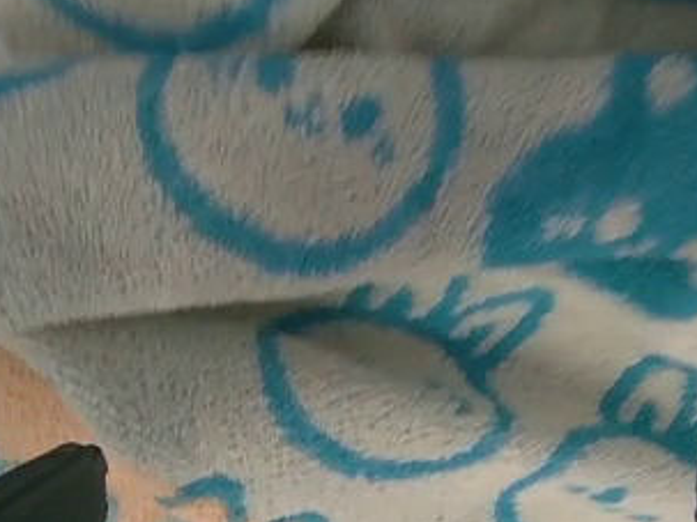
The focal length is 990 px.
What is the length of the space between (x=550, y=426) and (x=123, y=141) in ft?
0.35

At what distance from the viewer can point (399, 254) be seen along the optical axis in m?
0.18

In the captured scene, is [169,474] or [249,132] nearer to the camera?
[249,132]

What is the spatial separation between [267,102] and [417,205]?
3.2 centimetres

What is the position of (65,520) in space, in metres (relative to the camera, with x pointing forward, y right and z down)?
(0.135, -0.038, 0.036)

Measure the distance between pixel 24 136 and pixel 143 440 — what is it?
6.9 cm

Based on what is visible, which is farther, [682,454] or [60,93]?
[682,454]

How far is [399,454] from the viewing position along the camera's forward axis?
0.21 metres

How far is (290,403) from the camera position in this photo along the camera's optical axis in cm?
20.6

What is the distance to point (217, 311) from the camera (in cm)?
20.1

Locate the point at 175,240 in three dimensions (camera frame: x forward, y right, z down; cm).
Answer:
(18.0, -3.1, -0.3)

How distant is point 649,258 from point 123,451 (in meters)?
0.12

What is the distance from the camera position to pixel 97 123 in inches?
6.93

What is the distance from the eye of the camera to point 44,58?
0.18m

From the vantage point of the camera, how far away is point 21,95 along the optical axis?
0.578 ft

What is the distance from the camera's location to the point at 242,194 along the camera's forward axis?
0.18 metres

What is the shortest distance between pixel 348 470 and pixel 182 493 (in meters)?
0.04

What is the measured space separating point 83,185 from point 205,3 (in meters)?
0.04

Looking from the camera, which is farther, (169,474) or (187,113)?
(169,474)

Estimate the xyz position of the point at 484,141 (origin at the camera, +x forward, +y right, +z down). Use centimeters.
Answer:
(17.5, 2.4, -2.1)

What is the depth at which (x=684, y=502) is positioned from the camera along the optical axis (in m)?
0.21
